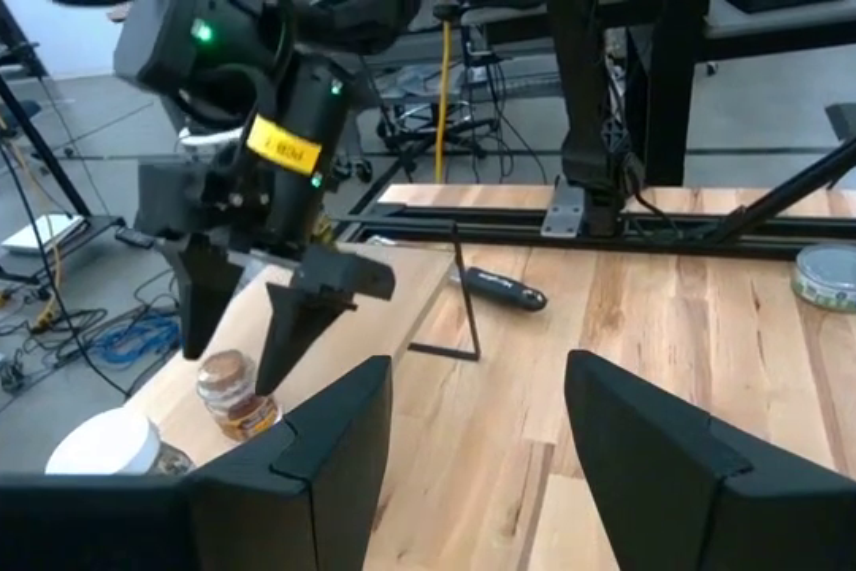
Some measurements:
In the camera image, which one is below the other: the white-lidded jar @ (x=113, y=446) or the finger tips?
The white-lidded jar @ (x=113, y=446) appears below the finger tips in the camera image.

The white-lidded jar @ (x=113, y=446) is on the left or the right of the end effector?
Left, I think.

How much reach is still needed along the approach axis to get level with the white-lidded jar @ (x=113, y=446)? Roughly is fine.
4 in.

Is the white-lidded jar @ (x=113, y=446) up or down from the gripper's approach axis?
Move the gripper down.

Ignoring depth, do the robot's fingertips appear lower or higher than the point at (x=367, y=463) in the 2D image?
The robot's fingertips are higher in the 2D image.

